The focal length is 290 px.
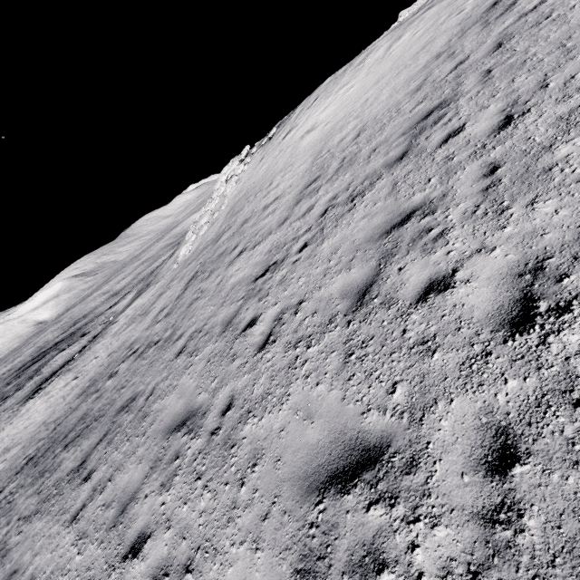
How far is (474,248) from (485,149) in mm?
2467

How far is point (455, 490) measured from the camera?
92.1 inches

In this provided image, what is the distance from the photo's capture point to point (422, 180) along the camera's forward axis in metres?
5.66

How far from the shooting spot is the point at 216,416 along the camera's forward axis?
5285 millimetres

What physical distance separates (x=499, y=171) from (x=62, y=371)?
28.8 m

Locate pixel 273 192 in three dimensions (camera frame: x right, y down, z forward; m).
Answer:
(-0.75, -4.35, 12.96)

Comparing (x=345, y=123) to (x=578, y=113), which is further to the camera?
(x=345, y=123)

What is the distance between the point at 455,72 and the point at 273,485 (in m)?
10.7

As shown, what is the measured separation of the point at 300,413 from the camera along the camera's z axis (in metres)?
3.96

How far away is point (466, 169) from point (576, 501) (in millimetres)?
4799

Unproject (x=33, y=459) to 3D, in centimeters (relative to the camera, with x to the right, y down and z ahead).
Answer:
(-1073, 708, 1216)

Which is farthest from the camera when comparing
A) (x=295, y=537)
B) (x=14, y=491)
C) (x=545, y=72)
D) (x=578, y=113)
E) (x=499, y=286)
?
(x=14, y=491)

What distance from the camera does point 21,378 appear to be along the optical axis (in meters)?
48.9

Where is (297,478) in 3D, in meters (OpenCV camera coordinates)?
(0.09, 2.18, 3.36)

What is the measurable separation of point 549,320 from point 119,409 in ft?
35.1

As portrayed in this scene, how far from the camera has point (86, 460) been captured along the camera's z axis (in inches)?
322

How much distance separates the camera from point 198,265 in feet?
47.9

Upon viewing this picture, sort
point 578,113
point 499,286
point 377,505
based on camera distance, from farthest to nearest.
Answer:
point 578,113
point 499,286
point 377,505

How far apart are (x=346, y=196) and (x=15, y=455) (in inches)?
804

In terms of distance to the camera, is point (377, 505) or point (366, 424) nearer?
point (377, 505)

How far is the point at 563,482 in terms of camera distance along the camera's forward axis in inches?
78.2

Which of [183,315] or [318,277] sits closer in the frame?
[318,277]

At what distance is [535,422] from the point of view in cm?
228
